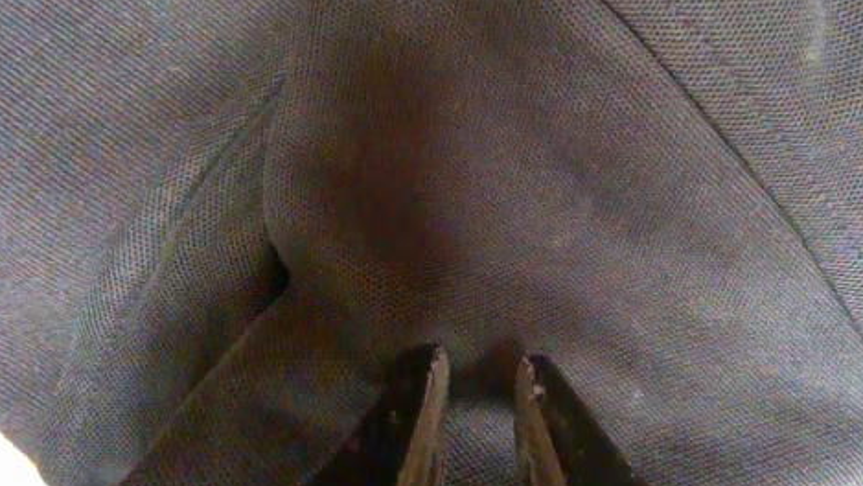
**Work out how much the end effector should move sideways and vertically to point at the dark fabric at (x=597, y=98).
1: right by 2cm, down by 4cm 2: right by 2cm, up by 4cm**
2

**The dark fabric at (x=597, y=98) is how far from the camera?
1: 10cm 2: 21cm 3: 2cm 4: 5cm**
1

